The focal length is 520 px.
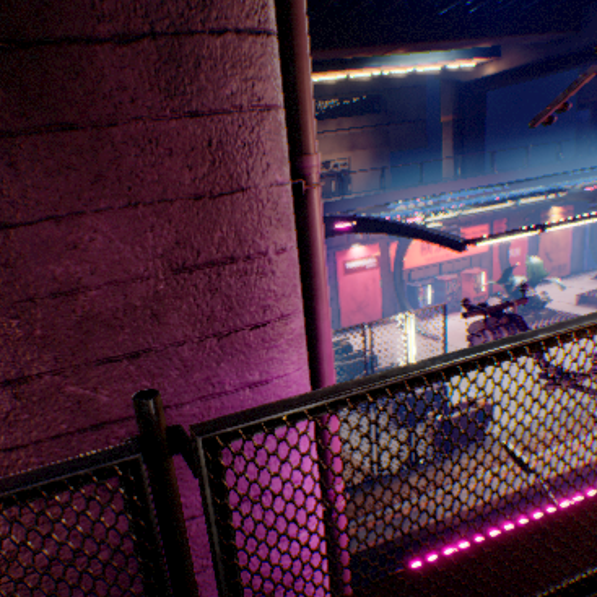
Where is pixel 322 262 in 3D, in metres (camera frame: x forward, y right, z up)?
(3.84, 0.15, 0.24)

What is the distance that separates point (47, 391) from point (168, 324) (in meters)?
0.76

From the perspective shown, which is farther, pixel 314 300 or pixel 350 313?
pixel 350 313

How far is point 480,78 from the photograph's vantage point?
3894 centimetres

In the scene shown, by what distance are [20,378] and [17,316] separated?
34 cm

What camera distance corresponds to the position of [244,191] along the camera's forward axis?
3.03 meters

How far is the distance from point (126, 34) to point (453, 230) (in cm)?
3032

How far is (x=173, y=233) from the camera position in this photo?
286 cm

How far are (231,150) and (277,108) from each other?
40 centimetres

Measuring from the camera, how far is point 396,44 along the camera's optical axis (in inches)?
1072

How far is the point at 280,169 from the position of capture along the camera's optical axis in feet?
10.4

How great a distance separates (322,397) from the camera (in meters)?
1.42

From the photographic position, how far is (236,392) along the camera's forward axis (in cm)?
319

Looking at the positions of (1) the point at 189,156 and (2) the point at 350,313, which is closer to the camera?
(1) the point at 189,156

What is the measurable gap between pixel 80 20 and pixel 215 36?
2.23 feet

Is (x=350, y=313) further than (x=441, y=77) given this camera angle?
No

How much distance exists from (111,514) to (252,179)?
217 cm

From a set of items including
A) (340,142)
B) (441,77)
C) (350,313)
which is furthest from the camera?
(340,142)

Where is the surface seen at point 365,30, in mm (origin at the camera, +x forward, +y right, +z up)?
(26346, 2827, 12320)

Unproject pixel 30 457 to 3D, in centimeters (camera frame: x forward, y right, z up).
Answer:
(266, -151, -89)

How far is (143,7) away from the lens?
263 centimetres

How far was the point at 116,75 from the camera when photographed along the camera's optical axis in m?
2.61

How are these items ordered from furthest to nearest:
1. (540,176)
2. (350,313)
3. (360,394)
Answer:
(540,176)
(350,313)
(360,394)
